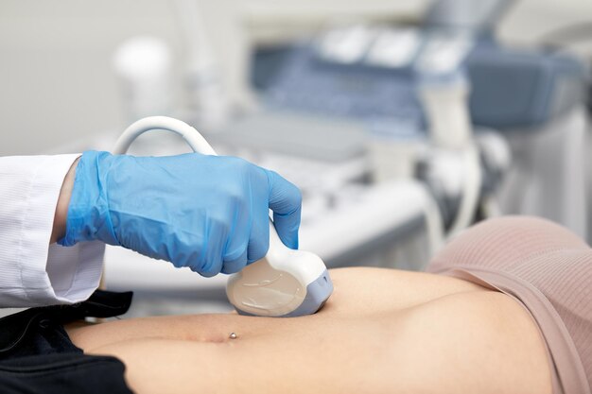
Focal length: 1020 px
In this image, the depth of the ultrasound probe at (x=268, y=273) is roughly 70 centimetres.
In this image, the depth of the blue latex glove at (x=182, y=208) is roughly 67 centimetres.
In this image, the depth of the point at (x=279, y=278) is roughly 69 centimetres.
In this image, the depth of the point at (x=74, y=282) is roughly 70 centimetres.
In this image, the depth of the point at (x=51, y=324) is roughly 68 centimetres.
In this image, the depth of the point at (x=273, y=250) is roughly 70 centimetres.
